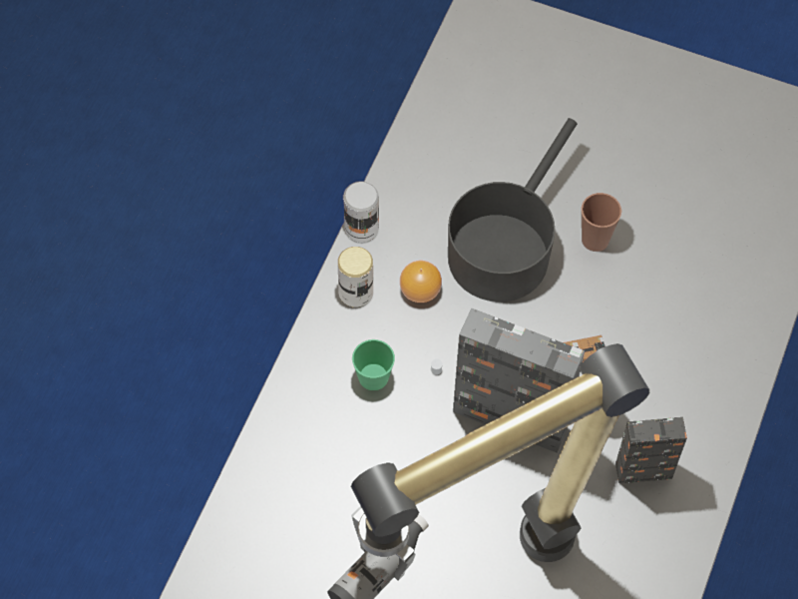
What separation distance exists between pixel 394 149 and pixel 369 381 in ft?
1.780

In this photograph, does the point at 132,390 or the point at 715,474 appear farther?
the point at 132,390

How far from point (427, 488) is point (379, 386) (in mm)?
673

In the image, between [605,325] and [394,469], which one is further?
[605,325]

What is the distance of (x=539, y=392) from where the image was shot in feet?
9.929

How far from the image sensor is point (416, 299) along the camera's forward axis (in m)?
3.308

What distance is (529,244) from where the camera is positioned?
340.5 centimetres

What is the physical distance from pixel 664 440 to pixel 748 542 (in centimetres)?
118.0

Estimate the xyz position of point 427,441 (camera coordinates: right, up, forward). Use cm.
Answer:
(5.2, -25.8, 320.8)

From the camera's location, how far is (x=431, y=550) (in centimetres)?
310.8

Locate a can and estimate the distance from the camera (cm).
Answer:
[355,277], 323.5 cm

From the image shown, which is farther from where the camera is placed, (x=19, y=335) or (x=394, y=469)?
(x=19, y=335)

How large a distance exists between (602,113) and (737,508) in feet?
3.638

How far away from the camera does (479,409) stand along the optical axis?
10.439ft

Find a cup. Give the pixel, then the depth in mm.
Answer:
(373, 363), 3277 mm

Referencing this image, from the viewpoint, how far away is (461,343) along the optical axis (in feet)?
9.820

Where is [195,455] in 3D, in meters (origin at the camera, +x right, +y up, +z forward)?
(-0.484, -0.370, 4.190)

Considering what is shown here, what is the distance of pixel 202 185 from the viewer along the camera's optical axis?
4.553 metres

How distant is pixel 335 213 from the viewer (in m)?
4.517
